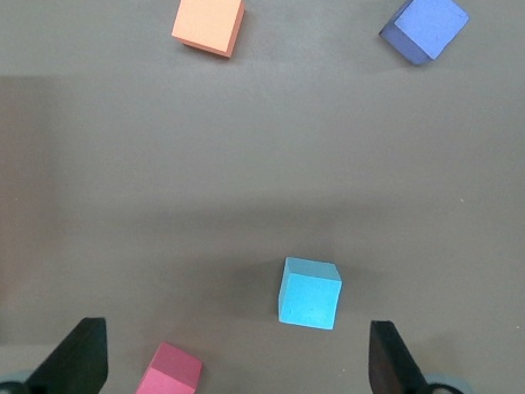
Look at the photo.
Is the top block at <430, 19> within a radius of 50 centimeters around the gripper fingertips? yes
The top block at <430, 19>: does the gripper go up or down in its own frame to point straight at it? up
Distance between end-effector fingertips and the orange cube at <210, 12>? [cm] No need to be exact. 36 centimeters
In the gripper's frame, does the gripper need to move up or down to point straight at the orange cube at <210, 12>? up
